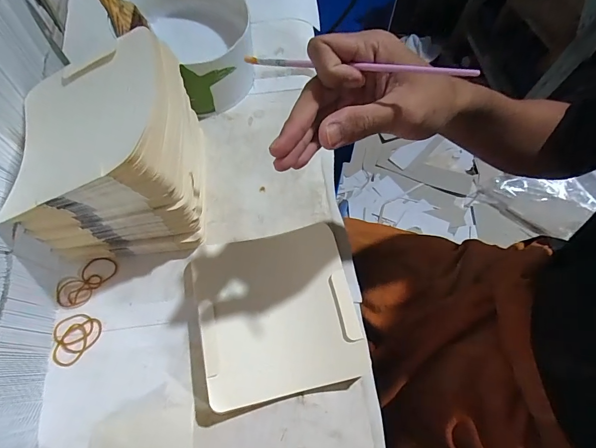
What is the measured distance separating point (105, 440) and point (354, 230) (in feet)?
1.364

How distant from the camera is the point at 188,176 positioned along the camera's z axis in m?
0.355

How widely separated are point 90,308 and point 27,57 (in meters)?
0.293

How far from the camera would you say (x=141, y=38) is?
325 millimetres

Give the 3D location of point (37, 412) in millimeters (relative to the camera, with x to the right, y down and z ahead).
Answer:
(-255, 184, 336)

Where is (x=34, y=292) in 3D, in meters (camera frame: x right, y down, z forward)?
(-0.271, 0.070, 0.353)

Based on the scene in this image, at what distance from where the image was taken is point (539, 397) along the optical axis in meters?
0.366

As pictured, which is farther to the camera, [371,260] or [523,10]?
[523,10]

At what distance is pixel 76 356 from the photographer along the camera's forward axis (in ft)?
1.187

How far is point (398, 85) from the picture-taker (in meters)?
0.233

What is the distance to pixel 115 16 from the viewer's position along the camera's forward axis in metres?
0.420

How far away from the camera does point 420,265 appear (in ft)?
1.682

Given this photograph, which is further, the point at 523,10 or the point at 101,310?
the point at 523,10

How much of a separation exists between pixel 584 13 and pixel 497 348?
93.2cm

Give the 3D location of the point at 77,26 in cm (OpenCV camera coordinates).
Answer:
(-34.5, -30.9, 53.6)

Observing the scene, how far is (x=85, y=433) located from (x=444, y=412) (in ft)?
1.262

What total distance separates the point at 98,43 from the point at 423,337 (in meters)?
0.586

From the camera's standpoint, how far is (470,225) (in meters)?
1.225

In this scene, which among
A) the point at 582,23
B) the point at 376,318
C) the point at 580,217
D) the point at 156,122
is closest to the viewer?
the point at 156,122

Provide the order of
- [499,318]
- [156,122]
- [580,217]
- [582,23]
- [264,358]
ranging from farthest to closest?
1. [580,217]
2. [582,23]
3. [499,318]
4. [264,358]
5. [156,122]

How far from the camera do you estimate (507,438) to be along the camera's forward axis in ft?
1.238

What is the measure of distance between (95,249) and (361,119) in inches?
12.82
